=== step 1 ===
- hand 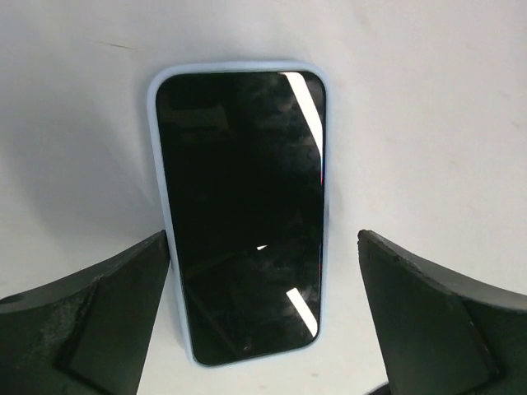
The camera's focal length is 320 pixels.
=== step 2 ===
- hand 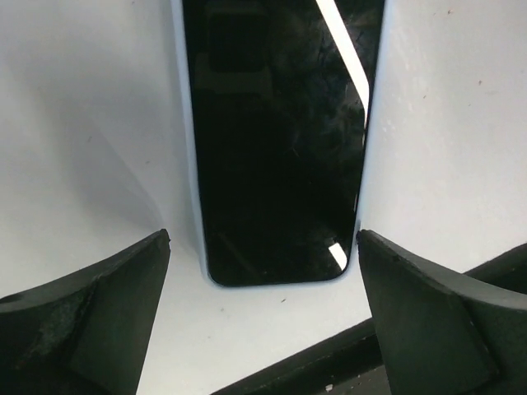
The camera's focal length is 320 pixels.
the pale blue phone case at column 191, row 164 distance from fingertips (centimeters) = 5
